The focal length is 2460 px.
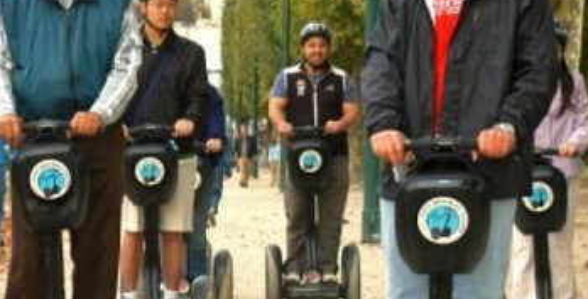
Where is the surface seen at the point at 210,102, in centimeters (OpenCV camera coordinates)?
(-46, -26, 1355)

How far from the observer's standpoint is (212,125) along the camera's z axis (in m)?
14.6

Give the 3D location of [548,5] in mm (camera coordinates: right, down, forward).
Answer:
(669, -378, 6503)

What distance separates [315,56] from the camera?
14.7 meters

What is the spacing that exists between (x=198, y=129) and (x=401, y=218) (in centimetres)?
596

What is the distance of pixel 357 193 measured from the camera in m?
46.9

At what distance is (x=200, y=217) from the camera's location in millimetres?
13375

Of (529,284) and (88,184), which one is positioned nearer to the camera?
(88,184)

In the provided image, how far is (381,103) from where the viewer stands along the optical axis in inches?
253

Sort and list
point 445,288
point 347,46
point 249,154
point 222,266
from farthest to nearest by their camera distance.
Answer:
point 249,154 > point 347,46 > point 222,266 > point 445,288

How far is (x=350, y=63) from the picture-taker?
4907 centimetres

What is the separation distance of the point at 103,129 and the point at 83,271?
0.48 m

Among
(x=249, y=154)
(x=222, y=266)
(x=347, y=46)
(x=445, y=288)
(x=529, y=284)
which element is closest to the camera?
(x=445, y=288)

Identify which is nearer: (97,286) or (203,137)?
(97,286)

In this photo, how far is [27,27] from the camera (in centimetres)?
823

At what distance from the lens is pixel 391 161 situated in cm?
625

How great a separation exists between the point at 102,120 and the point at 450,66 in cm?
183

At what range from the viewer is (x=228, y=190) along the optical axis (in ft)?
181

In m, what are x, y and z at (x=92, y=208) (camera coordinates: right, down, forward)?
(-0.67, 0.20, 8.16)

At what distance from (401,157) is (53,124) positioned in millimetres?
1897

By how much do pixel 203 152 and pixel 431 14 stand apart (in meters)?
6.96

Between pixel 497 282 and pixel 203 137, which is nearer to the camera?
pixel 497 282

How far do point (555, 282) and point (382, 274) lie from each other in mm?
9169
